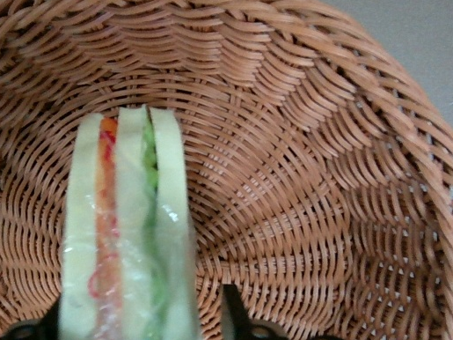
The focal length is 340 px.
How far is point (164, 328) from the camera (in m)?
0.123
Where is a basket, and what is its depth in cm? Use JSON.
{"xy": [318, 193], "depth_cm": 17.7}
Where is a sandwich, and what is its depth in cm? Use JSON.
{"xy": [127, 263], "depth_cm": 12.7}
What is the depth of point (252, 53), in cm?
14.1
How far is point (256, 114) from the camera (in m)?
0.171
